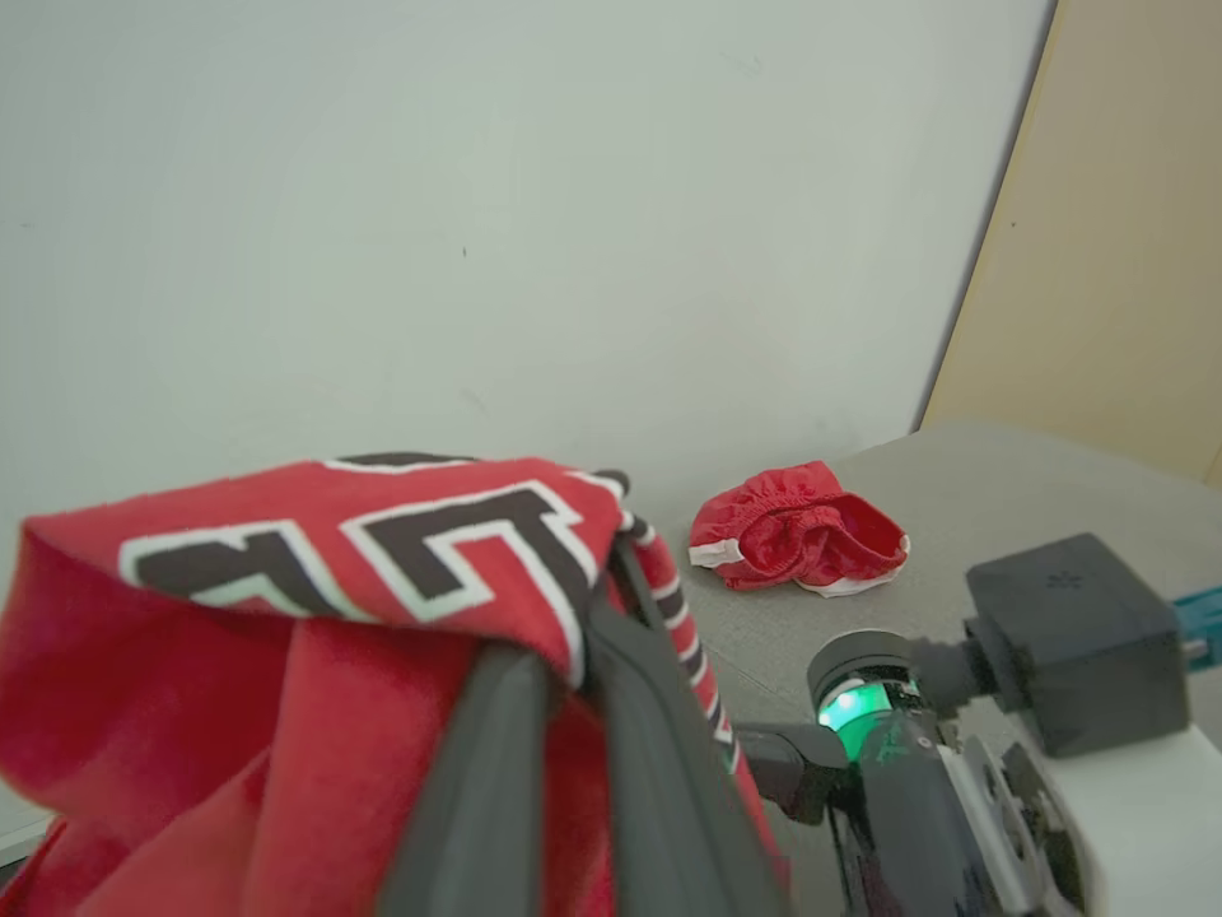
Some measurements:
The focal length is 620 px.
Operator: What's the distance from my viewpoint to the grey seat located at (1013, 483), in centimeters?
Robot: I'd say 78.1 centimeters.
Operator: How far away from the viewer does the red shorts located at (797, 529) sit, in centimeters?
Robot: About 54.0 centimeters from the camera.
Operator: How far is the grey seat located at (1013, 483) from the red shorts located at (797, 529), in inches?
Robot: Roughly 17.7 inches in a straight line.
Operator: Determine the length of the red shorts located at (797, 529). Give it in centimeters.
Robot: I make the red shorts located at (797, 529) about 18.2 centimeters.
